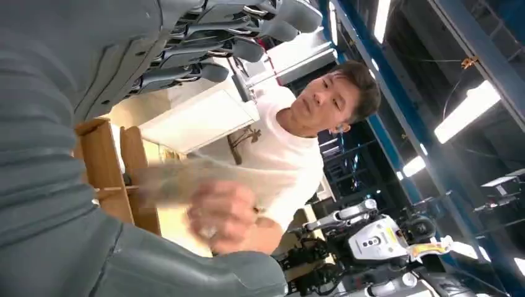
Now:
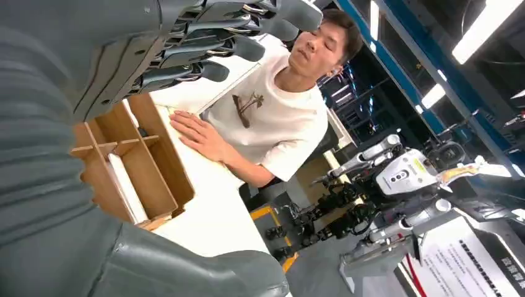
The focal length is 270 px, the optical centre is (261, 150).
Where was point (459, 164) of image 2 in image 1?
[432, 239]
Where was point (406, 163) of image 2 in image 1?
[379, 230]
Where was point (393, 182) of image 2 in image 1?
[364, 247]
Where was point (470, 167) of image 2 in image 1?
[438, 245]
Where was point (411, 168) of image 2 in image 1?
[383, 236]
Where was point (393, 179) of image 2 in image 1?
[365, 244]
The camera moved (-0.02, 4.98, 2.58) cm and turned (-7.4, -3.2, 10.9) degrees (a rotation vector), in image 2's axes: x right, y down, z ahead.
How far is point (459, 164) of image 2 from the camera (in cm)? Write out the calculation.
Same point in image 1: (432, 239)
Lens distortion: small
With the camera's turn undone = (432, 239) rotated by (7.4, 3.2, -10.9) degrees = (460, 169)
Parallax in y = 169 - 164 = 5 px, too small to triangulate
Depth by eye ≈ 173.1 cm
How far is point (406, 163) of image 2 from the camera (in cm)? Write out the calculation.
Same point in image 1: (379, 230)
Lens distortion: small
With the camera's turn undone = (379, 230) rotated by (7.4, 3.2, -10.9) degrees = (404, 170)
Parallax in y = 170 - 163 = 7 px, too small to triangulate
Depth by eye ≈ 183.0 cm
